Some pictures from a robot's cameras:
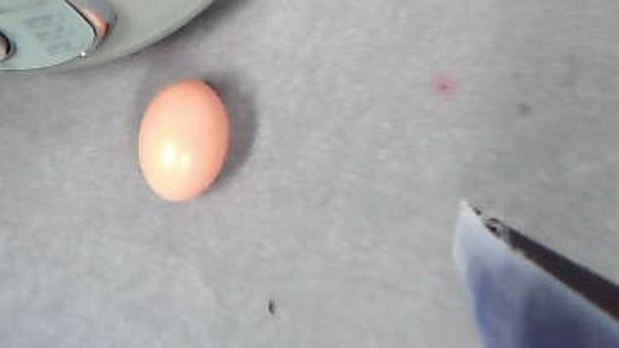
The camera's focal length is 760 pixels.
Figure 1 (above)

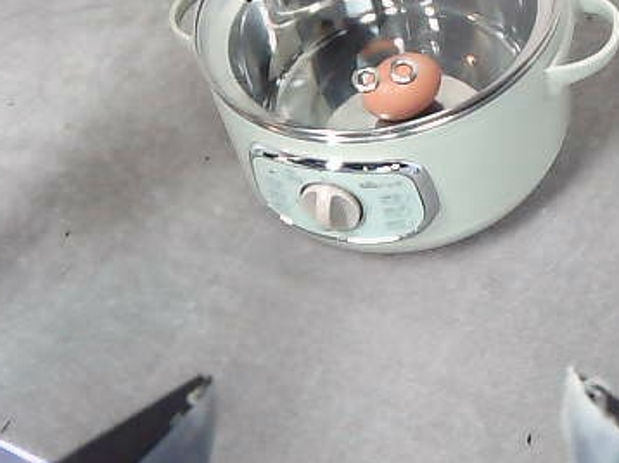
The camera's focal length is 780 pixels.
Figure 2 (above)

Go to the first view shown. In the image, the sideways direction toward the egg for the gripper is left.
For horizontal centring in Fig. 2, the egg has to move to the left.
